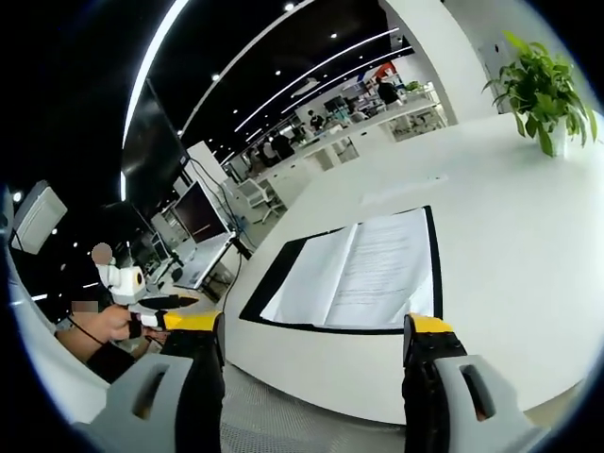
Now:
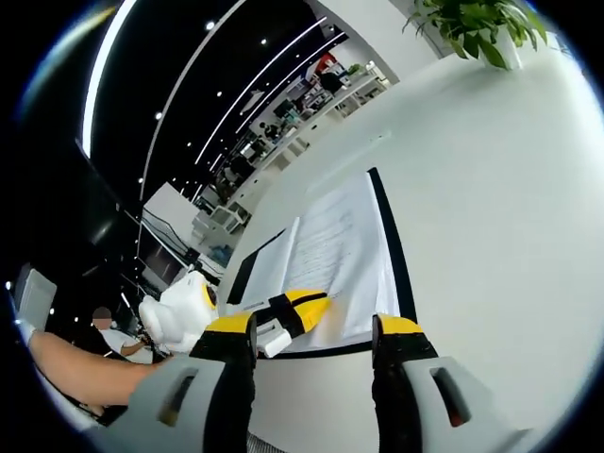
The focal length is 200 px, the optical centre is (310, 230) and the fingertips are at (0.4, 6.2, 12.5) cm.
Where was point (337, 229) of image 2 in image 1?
[394, 246]
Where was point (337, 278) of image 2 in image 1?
[391, 282]
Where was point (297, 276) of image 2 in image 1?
[354, 273]
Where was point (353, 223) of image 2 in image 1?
[409, 245]
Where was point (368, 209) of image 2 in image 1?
[422, 237]
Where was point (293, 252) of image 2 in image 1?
[353, 253]
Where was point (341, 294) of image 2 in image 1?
[394, 293]
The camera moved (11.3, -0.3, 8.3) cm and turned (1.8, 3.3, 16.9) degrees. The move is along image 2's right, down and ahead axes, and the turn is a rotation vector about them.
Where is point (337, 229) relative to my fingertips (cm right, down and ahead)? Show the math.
Same point in image 1: (394, 246)
Lens distortion: too large to triangulate
Depth by eye ~ 31.3 cm
Right of the camera = (x - centre x) * depth / focal length = (337 - 310) * 31.3 / 200 = 4.2 cm
Down from the camera = (y - centre y) * depth / focal length = (229 - 230) * 31.3 / 200 = -0.2 cm
Offset = (right, down, depth) - fingertips = (4.2, -0.2, 31.3) - (0.4, 6.2, 12.5) = (3.8, -6.4, 18.8) cm
Would closing now pinch that exact spot? no
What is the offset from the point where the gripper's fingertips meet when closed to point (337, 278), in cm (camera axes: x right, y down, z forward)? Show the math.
Same point in image 1: (391, 282)
Lens distortion: too large to triangulate
Depth by eye ~ 24.1 cm
Right of the camera ~ 3.4 cm
Down from the camera ~ 6.0 cm
Offset = (right, down, depth) - fingertips = (3.4, 6.0, 24.1) - (0.4, 6.2, 12.5) = (3.0, -0.2, 11.6) cm
Would closing now pinch that exact spot? no
